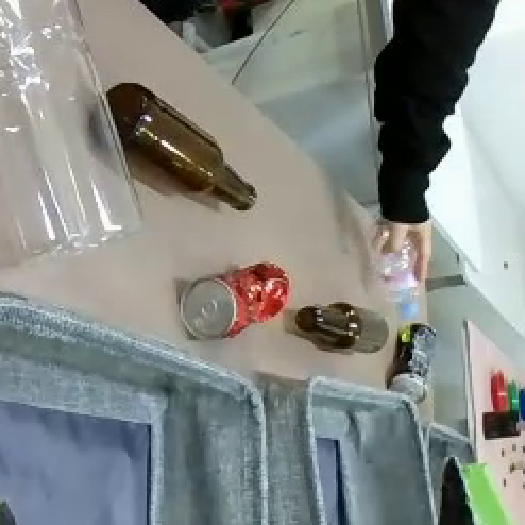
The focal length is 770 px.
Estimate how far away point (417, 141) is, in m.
0.928
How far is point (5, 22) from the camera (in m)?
0.433
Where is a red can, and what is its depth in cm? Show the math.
Pixel: (219, 307)
Opposite edges: (228, 273), (243, 329)
Size in pixels = √((243 - 228)² + (329 - 273)²) = 58 px
True size ≈ 4.6 cm
Distance from the camera = focal length × true size / size in pixels = 770 × 4.6 / 58 = 61.1 cm
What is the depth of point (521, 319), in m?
2.845
